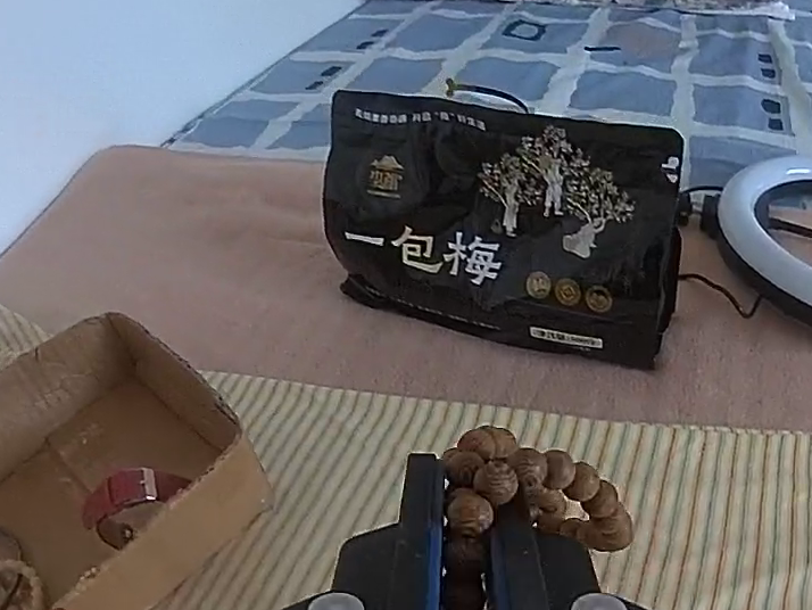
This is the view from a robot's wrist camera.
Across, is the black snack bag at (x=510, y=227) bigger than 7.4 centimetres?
yes
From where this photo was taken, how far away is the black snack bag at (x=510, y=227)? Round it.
0.43 metres
